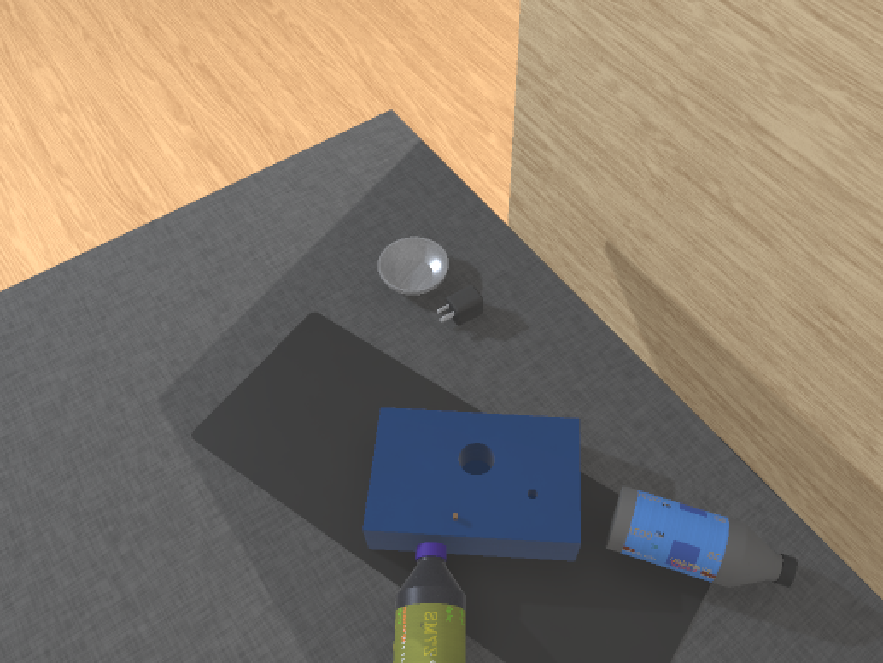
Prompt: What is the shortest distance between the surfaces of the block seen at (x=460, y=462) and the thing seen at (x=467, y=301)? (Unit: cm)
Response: 14.2

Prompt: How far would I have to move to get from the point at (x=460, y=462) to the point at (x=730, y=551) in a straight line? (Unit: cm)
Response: 27.9

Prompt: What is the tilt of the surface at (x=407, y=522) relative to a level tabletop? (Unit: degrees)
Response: 0

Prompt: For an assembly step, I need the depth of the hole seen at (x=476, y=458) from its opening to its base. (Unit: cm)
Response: 4.3

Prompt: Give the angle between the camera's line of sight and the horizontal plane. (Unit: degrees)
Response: 55

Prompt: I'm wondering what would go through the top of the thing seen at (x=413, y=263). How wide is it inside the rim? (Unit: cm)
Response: 8.4

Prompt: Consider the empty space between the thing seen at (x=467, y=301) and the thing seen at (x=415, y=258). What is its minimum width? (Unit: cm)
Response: 2.6

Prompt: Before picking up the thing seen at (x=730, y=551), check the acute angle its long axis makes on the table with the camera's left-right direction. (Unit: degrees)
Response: 20

